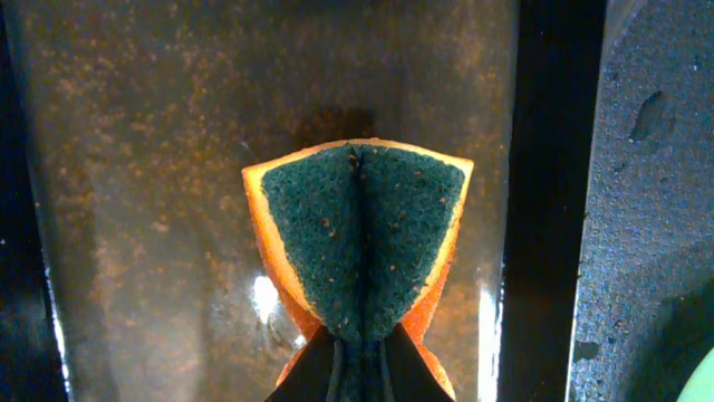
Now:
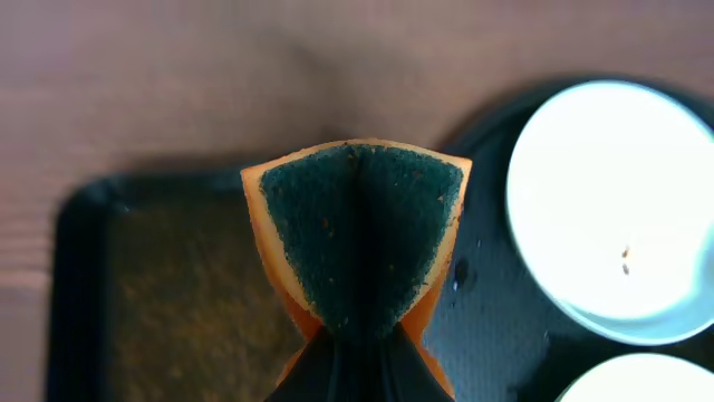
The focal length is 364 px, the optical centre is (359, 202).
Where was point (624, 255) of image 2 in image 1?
out of view
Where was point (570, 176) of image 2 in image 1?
out of view
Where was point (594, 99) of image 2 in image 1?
out of view
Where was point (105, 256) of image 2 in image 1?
[4, 10]
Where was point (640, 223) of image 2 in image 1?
out of view
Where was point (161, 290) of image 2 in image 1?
[125, 91]
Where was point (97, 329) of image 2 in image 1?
[20, 148]
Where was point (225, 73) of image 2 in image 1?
out of view
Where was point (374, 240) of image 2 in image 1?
moved
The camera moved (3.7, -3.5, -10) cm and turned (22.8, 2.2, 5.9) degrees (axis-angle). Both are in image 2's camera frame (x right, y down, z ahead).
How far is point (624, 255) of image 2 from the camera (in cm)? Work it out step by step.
Same point in image 1: out of view, so can't triangulate
Depth by eye ≈ 26.4 cm
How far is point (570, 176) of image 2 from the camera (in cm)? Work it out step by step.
Same point in image 1: out of view, so can't triangulate
Depth by eye ≈ 27.1 cm
